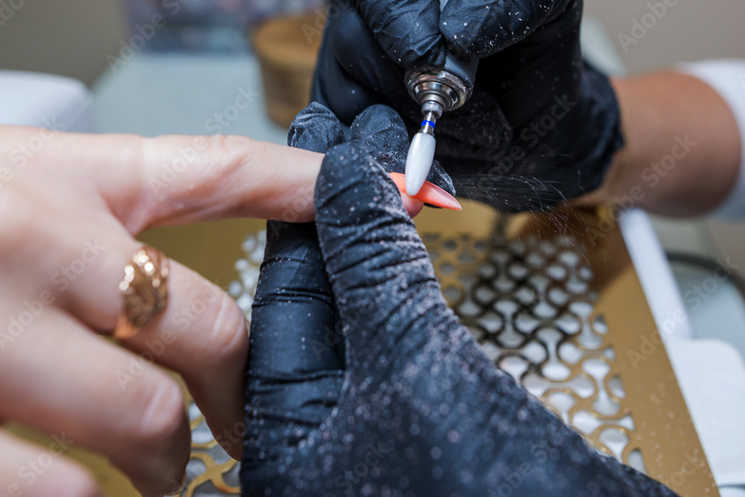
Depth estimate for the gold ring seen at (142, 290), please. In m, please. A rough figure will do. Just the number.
0.14

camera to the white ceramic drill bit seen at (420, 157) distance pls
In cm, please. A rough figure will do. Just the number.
16

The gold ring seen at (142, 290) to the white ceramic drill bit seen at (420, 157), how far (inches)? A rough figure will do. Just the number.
3

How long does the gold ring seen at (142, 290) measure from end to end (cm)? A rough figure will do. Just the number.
2

